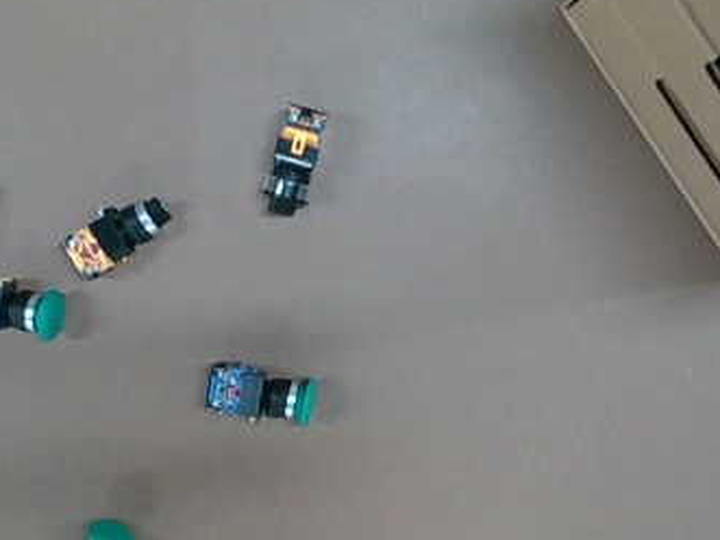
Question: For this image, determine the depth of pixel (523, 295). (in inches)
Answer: 25.3 inches

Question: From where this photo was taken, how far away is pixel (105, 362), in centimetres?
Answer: 64.1 centimetres

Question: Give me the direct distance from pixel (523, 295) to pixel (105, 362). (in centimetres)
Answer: 32.4 centimetres

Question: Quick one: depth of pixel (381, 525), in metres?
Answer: 0.658 metres

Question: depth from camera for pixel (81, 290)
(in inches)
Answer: 25.0 inches

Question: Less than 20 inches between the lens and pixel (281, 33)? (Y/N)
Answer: N

